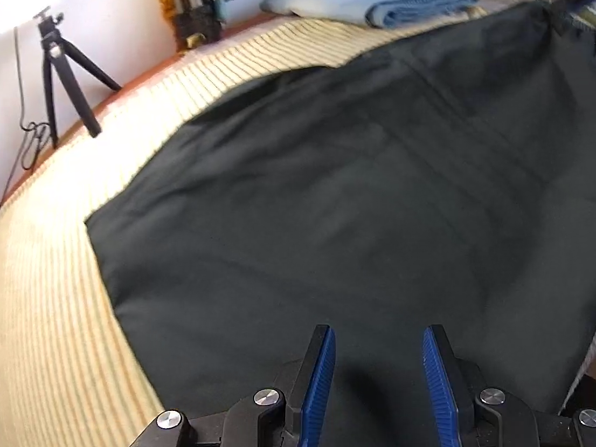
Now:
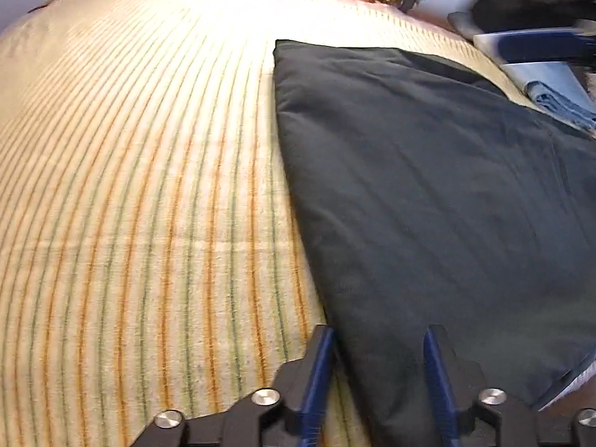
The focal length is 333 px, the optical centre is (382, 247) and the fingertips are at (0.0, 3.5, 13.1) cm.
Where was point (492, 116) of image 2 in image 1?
[318, 106]
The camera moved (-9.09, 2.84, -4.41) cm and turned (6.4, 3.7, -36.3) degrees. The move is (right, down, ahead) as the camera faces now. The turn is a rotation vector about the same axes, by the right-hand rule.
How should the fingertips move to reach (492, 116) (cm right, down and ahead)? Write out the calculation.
Match in image 1: (318, 106)
Lens distortion: too large to triangulate
Estimated depth ≈ 24.0 cm
Right of the camera ≈ 8.8 cm
Down from the camera ≈ -10.4 cm
Offset = (right, down, depth) - fingertips = (8.8, -10.4, 24.0) - (0.0, 3.5, 13.1) = (8.8, -13.9, 10.9) cm
Would the fingertips close on that exact spot? no
